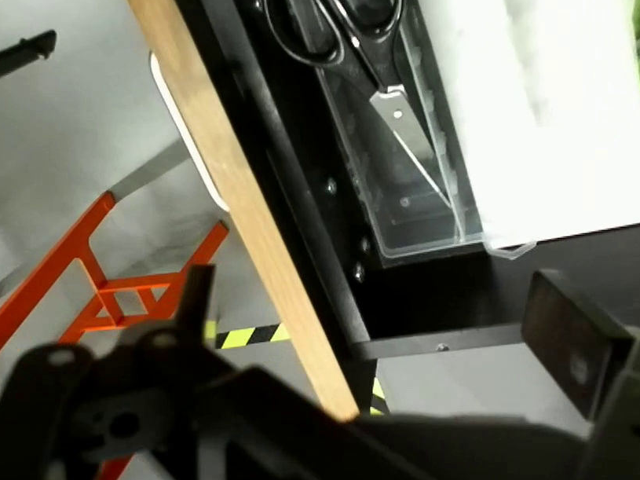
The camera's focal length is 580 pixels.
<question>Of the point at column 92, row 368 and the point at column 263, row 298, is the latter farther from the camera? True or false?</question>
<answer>true</answer>
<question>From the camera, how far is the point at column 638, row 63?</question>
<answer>~251mm</answer>
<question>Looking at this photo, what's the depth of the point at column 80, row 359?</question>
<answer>~105mm</answer>
